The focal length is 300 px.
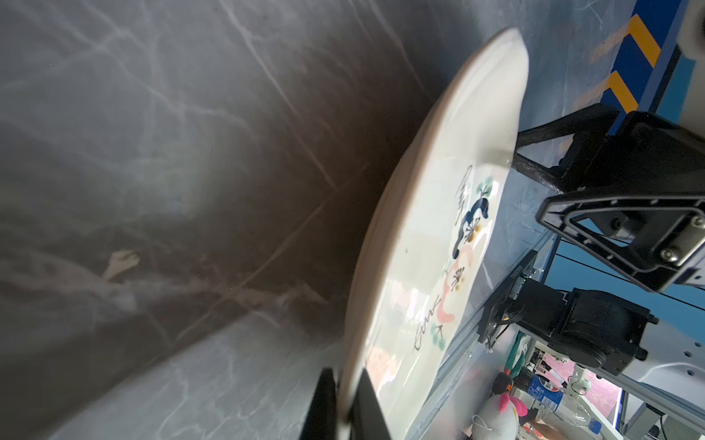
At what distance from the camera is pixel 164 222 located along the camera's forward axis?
7.6 centimetres

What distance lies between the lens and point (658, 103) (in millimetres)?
532

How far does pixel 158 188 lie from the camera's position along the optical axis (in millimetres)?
72

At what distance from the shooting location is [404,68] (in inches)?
4.81

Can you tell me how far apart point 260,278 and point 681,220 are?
21.0 cm

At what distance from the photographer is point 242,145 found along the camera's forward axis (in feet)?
0.274

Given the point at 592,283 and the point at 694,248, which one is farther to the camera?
the point at 592,283

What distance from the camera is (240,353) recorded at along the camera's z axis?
0.110 m

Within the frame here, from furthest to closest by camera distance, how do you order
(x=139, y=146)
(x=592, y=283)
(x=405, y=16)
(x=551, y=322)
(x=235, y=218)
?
(x=592, y=283) > (x=551, y=322) > (x=405, y=16) > (x=235, y=218) > (x=139, y=146)

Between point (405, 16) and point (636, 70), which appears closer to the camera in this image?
point (405, 16)

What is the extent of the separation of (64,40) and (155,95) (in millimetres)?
16

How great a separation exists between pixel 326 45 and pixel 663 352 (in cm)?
48.1

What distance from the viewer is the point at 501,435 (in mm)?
637

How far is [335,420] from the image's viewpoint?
7.3 centimetres

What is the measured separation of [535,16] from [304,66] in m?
0.195

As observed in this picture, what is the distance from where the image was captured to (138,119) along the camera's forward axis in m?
0.064

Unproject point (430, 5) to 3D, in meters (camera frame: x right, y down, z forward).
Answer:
(0.031, -0.081, 0.120)

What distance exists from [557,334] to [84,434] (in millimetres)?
478

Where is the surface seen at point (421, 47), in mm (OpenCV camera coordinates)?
(29, -68, 125)

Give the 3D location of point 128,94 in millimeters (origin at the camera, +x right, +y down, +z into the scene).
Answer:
(-48, -25, 62)

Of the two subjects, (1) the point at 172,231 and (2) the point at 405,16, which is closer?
(1) the point at 172,231

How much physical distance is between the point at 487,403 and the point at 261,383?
746 millimetres

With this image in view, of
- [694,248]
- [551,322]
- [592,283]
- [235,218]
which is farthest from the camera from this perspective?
[592,283]
